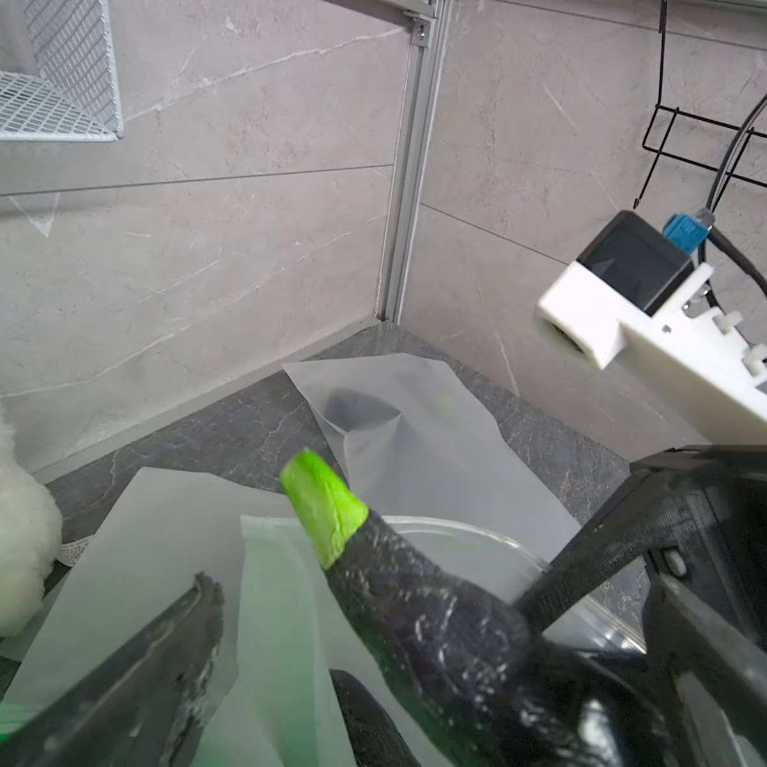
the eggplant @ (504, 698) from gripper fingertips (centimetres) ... 2.2
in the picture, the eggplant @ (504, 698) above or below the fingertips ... below
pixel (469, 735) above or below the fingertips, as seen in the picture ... below
